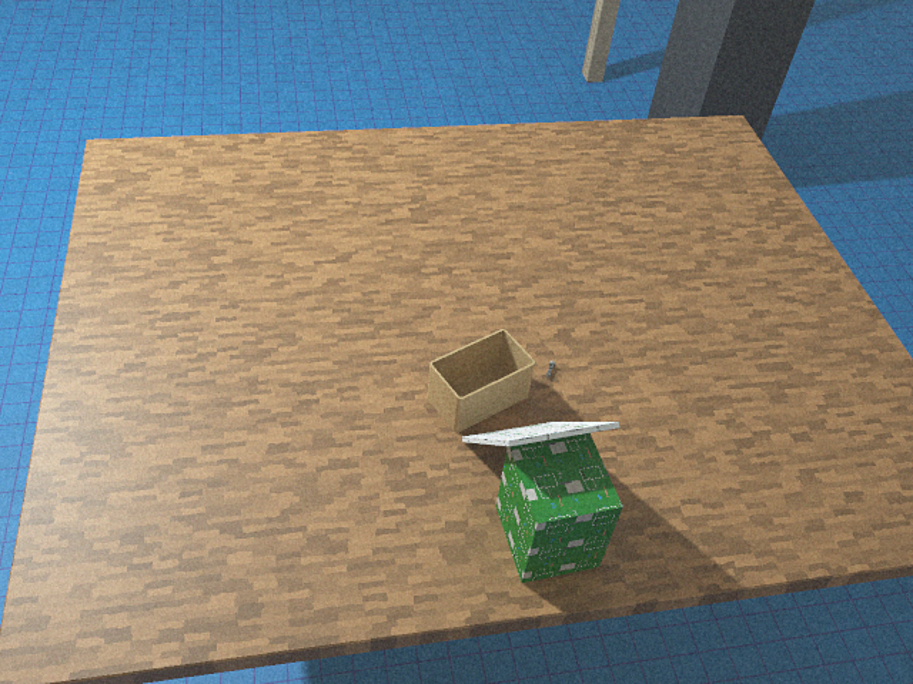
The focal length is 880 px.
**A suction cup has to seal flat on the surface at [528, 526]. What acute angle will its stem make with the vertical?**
90°

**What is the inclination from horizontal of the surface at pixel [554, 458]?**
0°

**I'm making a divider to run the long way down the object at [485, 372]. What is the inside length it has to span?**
11.5 centimetres

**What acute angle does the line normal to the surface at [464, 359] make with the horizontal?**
0°

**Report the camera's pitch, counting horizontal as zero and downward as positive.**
47°

